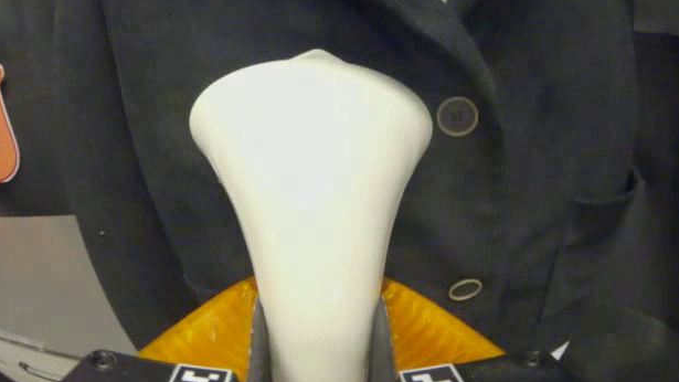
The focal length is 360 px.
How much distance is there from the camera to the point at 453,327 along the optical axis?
102 mm

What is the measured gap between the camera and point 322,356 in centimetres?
10.2

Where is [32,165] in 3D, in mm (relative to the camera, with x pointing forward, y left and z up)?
(541, 646, 26)

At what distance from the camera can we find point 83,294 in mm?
295

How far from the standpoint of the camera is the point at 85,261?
1.133 ft

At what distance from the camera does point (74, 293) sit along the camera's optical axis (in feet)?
0.962

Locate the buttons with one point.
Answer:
(456,116)

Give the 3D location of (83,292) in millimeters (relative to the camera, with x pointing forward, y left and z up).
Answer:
(297, 272, -142)

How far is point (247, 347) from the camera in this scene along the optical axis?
0.304 feet

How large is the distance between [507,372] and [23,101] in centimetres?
80.5

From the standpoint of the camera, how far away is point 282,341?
0.344 ft

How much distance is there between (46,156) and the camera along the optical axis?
542mm
